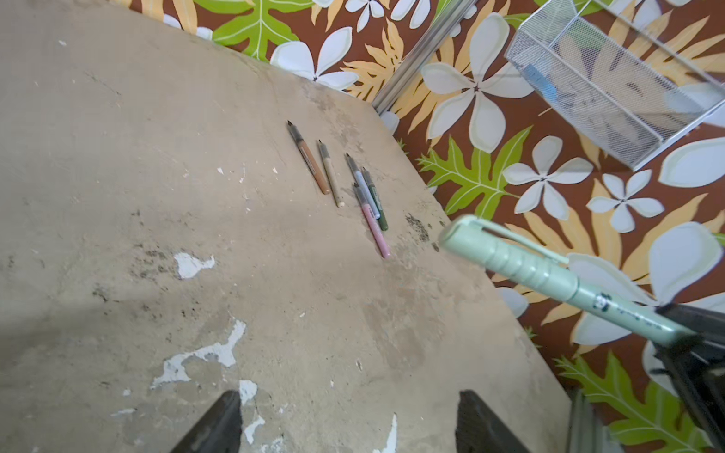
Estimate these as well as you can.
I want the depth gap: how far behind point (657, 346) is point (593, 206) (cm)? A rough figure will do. 44 cm
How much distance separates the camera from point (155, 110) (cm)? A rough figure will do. 30 cm
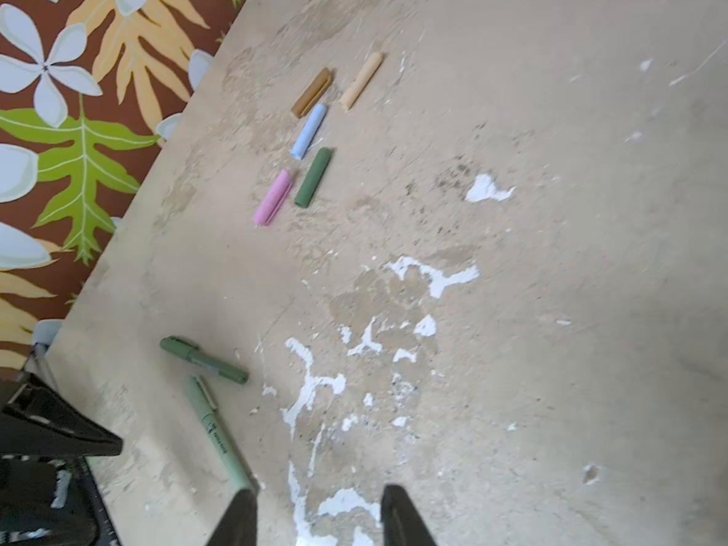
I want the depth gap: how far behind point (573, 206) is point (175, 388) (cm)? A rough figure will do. 13 cm
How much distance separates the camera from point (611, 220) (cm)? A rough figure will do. 25 cm
